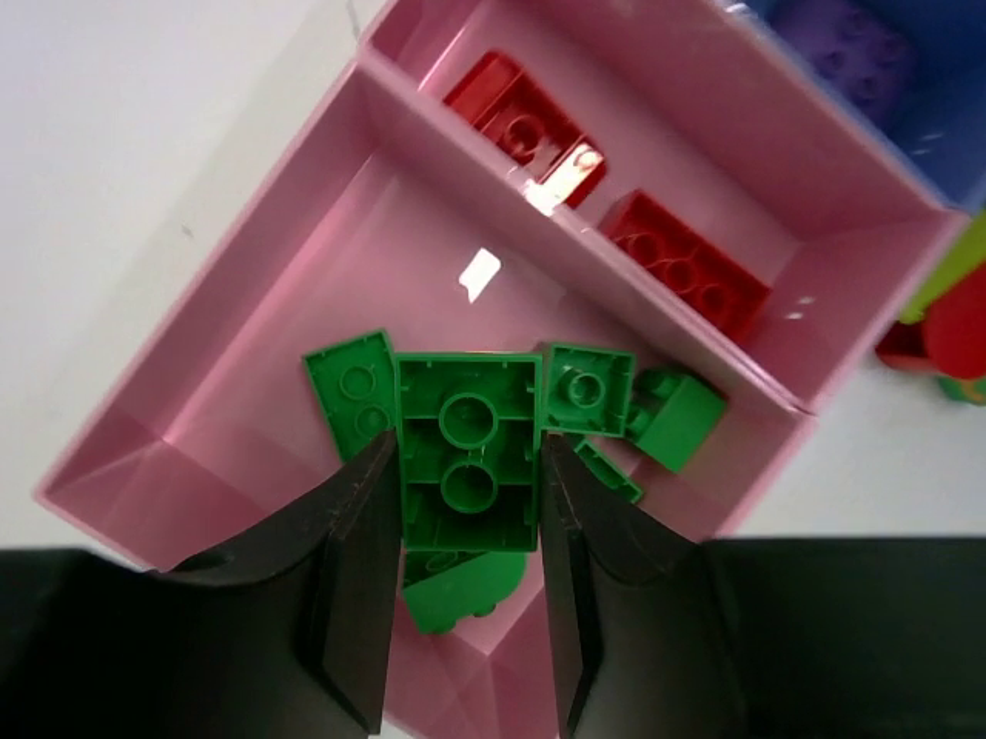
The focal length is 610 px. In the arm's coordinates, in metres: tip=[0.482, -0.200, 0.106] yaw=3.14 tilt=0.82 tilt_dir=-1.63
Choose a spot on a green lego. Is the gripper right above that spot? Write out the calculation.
Green lego: at (470, 424)
Where the gripper would land: (471, 445)
Error right in the image ≈ 0.000 m
Error up in the image ≈ 0.008 m
Image right, in the arm's axes = (cos(yaw), sin(yaw)) = (cos(3.14), sin(3.14)) = (-1.000, 0.002)
Image up, in the arm's axes = (-sin(yaw), cos(yaw)) = (-0.002, -1.000)
Move = error right · image right + error up · image up = 0.000 · (-1.000, 0.002) + 0.008 · (-0.002, -1.000) = (0.000, -0.008) m
Goal = tip + move = (0.482, -0.200) + (0.000, -0.008) = (0.482, -0.208) m
Length of the move = √(0.000² + (-0.008)²) = 0.008 m
Lined up (within 0.02 m)? 0.008 < 0.02, so yes
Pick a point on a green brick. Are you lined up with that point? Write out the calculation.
Green brick: at (587, 396)
Where the gripper would land: (471, 445)
Error right in the image ≈ 0.043 m
Error up in the image ≈ 0.005 m
Image right, in the arm's axes = (cos(yaw), sin(yaw)) = (cos(3.14), sin(3.14)) = (-1.000, 0.002)
Image up, in the arm's axes = (-sin(yaw), cos(yaw)) = (-0.002, -1.000)
Move = error right · image right + error up · image up = 0.043 · (-1.000, 0.002) + 0.005 · (-0.002, -1.000) = (-0.043, -0.005) m
Goal = tip + move = (0.482, -0.200) + (-0.043, -0.005) = (0.439, -0.205) m
Length of the move = √((-0.043)² + (-0.005)²) = 0.043 m
Lined up (within 0.02 m)? 0.043 ≥ 0.02, so no
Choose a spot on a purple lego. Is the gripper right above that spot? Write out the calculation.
Purple lego: at (851, 46)
Where the gripper would land: (471, 445)
Error right in the image ≈ 0.141 m
Error up in the image ≈ 0.131 m
Image right, in the arm's axes = (cos(yaw), sin(yaw)) = (cos(3.14), sin(3.14)) = (-1.000, 0.002)
Image up, in the arm's axes = (-sin(yaw), cos(yaw)) = (-0.002, -1.000)
Move = error right · image right + error up · image up = 0.141 · (-1.000, 0.002) + 0.131 · (-0.002, -1.000) = (-0.141, -0.131) m
Goal = tip + move = (0.482, -0.200) + (-0.141, -0.131) = (0.341, -0.331) m
Length of the move = √((-0.141)² + (-0.131)²) = 0.192 m
Lined up (within 0.02 m)? 0.192 ≥ 0.02, so no
